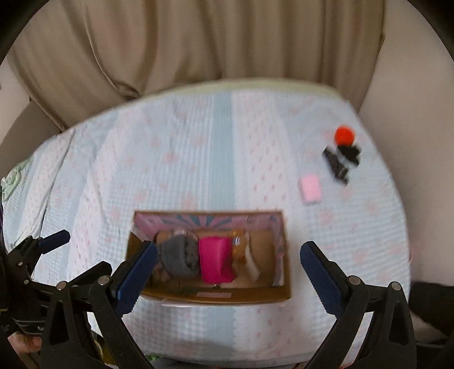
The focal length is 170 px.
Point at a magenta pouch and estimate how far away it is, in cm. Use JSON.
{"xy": [214, 262], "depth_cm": 31.4}
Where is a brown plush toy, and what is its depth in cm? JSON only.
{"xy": [240, 247], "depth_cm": 34.7}
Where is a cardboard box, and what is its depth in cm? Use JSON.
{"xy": [279, 292], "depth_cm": 25.8}
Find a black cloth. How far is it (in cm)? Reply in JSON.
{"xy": [336, 163], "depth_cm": 41.9}
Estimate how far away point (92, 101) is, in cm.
67.8
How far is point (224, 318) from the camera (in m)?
0.298
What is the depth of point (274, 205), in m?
0.411
